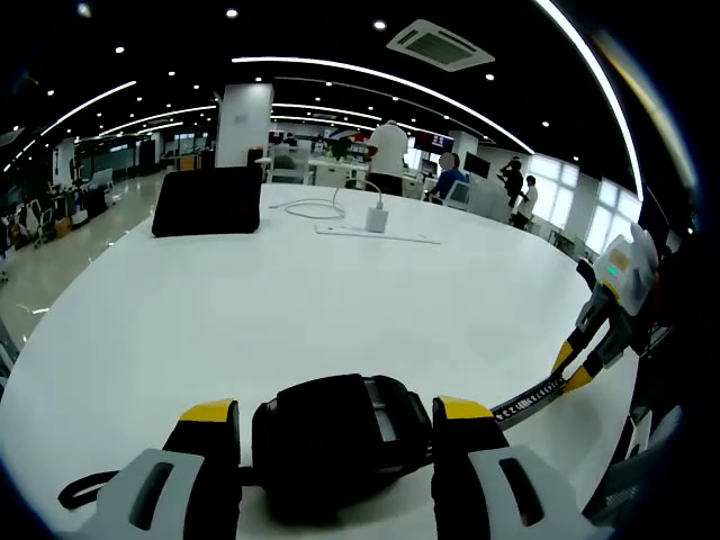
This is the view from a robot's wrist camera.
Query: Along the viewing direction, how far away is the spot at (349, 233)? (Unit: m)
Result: 0.487m
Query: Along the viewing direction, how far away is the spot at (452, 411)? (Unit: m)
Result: 0.087m
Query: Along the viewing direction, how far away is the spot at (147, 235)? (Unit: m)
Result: 0.358m
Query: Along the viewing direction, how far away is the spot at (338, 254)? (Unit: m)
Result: 0.396m
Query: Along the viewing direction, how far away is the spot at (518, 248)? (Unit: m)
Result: 0.762m
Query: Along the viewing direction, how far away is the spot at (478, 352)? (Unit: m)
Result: 0.237m
